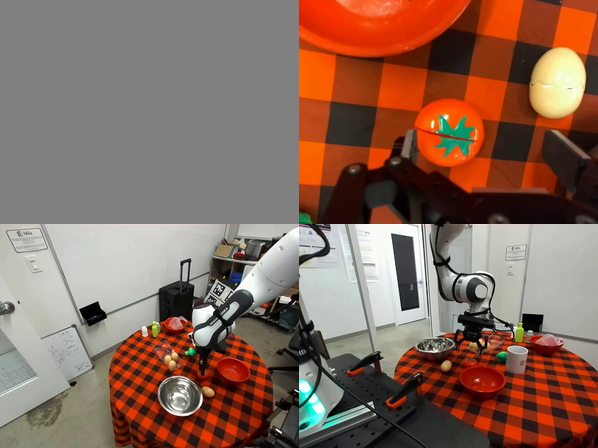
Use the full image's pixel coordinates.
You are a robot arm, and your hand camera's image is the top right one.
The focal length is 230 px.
The estimated depth of the single egg at (557, 82) from the camera is 192 millimetres.
Relative to the camera, the checked tablecloth at (353, 124) sits at a depth of 210 millimetres.
The direct distance between the single egg at (557, 82) and the checked tablecloth at (353, 124) works out to 183 millimetres.
